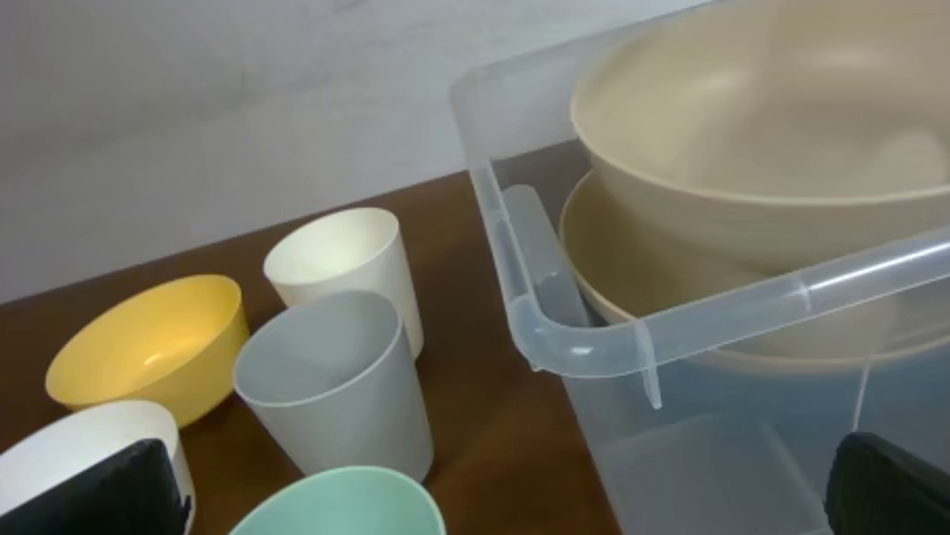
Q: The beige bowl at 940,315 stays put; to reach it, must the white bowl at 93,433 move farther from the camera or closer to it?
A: closer
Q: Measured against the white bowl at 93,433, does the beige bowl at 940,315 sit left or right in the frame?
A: right
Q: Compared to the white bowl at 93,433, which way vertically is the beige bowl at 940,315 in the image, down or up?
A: up
